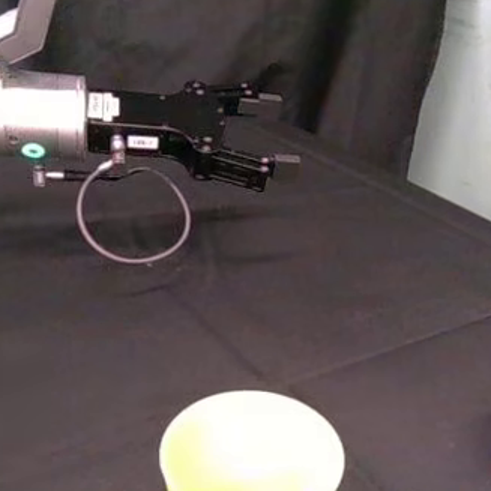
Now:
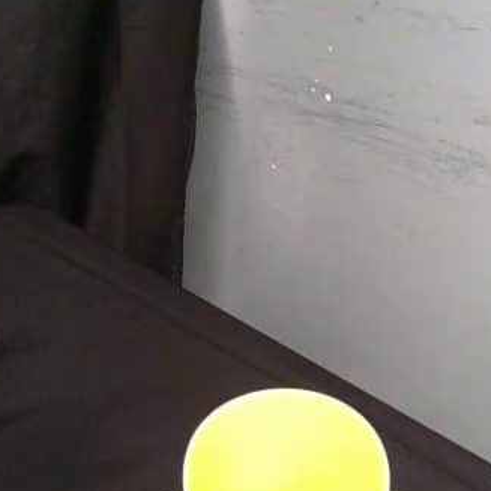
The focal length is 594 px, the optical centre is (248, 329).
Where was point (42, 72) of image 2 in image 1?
out of view
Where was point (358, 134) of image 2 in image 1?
out of view
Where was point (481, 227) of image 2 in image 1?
out of view
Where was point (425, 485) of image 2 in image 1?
out of view
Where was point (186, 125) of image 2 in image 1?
[429, 44]
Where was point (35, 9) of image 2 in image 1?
out of view
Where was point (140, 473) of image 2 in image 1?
[400, 306]
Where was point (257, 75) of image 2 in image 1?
out of view
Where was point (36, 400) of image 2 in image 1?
[302, 247]
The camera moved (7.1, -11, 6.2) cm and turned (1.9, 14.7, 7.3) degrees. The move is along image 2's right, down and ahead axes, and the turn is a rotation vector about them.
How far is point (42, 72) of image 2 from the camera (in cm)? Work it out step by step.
Same point in image 1: out of view, so can't triangulate
Depth by eye ≈ 74.3 cm
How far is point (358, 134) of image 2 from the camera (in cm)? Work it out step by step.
Same point in image 1: out of view, so can't triangulate
Depth by eye ≈ 74.4 cm
